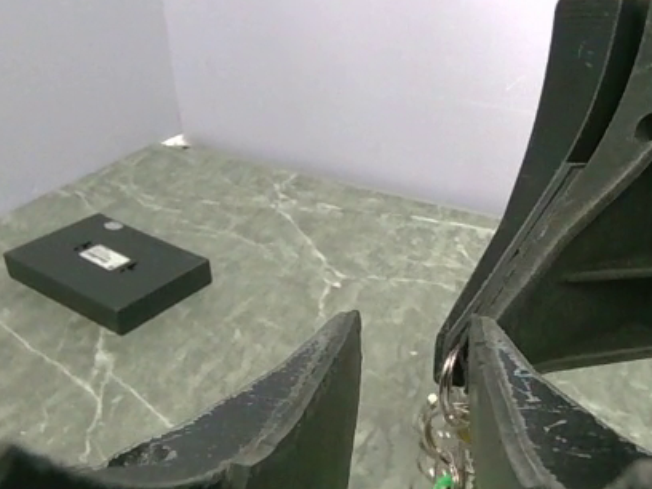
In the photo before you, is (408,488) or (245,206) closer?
(408,488)

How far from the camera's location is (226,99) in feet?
3.111

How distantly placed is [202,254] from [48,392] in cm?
20.9

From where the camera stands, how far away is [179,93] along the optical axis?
0.983 meters

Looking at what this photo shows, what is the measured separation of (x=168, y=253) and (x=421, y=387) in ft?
0.905

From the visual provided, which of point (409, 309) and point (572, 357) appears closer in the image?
point (572, 357)

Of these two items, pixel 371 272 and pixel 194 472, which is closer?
pixel 194 472

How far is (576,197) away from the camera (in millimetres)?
165

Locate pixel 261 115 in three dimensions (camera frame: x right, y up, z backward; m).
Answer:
(-0.080, 0.169, -0.931)

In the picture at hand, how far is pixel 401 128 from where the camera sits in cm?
83.2

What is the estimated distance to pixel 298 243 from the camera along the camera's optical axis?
0.721 meters

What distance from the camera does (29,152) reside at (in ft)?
2.676

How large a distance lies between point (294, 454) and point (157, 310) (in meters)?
0.556

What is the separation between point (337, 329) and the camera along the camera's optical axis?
0.431ft

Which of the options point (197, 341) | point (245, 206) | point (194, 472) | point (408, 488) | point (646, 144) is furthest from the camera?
point (245, 206)

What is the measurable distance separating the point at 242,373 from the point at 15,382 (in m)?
0.166

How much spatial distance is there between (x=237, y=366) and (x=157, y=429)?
7.9 centimetres

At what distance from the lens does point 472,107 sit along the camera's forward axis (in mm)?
771

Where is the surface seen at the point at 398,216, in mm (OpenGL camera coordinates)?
(83, 31, -764)

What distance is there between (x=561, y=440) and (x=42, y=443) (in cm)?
48.9

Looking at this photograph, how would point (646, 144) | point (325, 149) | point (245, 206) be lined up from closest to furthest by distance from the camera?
point (646, 144), point (245, 206), point (325, 149)

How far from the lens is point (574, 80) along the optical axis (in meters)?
0.187

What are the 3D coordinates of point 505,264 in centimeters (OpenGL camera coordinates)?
(4.4, -0.5, -16.4)
